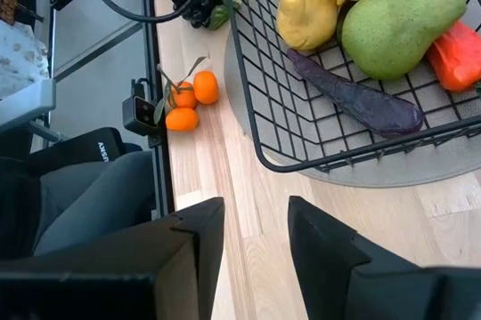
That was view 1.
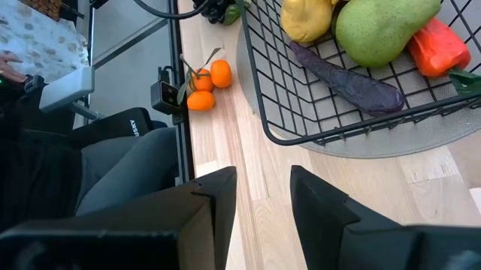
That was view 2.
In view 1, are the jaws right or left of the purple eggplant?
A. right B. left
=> B
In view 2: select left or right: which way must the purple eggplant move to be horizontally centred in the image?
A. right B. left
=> B
